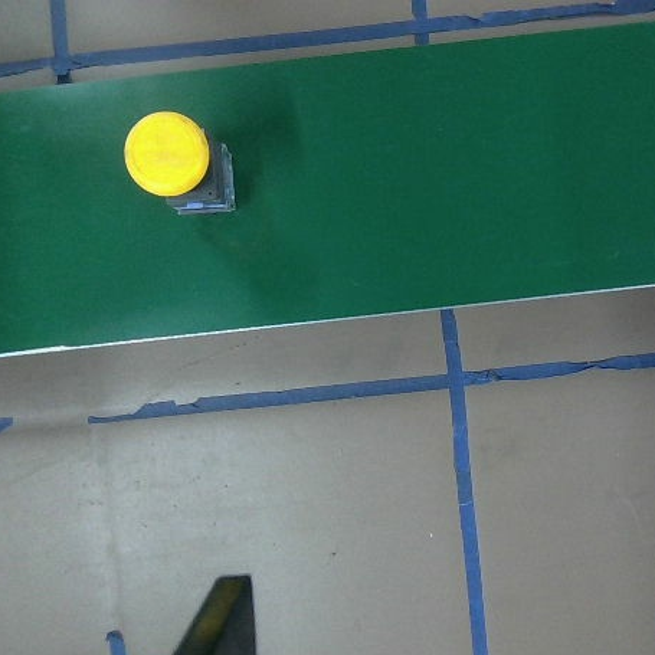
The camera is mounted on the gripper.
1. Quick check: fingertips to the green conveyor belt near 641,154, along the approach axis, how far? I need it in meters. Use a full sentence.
Depth-wise, along the approach, the green conveyor belt near 641,154 lies in front of the fingers by 0.24 m.
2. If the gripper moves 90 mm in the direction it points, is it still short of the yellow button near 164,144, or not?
yes
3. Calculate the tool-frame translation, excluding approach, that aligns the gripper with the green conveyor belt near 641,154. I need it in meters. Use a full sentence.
The in-plane displacement from the gripper axis to the green conveyor belt near 641,154 amounts to 0.12 m right and 0.14 m up.
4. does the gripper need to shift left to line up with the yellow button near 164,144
yes
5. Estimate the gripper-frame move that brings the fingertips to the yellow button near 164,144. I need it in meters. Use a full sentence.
The TCP reaches the yellow button near 164,144 after a tool-frame translation of 0.13 m left, 0.14 m up and 0.19 m forward.
